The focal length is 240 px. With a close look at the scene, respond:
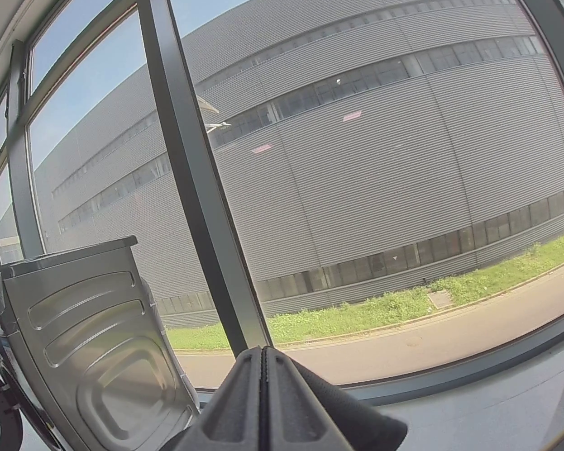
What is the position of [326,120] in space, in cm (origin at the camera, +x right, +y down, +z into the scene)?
(10.6, -24.5, 52.4)

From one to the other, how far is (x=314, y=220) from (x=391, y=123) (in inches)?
11.49

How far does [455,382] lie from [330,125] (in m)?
0.69

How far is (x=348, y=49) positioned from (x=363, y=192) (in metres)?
0.37

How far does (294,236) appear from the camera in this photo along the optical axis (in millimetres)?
574

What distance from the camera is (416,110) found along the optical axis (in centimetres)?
47.3

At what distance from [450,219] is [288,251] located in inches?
15.72

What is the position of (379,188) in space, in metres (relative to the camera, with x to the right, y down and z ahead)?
(0.220, -0.082, 0.513)

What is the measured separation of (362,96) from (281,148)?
23.1 cm

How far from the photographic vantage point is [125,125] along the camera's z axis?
0.74m

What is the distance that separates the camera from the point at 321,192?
552 mm

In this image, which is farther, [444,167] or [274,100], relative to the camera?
[274,100]

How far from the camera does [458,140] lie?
1.494 ft

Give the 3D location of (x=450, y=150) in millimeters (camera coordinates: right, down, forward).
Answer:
(387, -169, 465)

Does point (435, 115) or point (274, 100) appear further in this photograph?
point (274, 100)

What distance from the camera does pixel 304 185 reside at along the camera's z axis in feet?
1.83

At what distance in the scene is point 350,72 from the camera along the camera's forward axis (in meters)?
0.51

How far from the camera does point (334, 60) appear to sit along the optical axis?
513 millimetres

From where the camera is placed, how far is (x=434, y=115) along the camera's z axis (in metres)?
0.46

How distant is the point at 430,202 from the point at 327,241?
25.8 centimetres
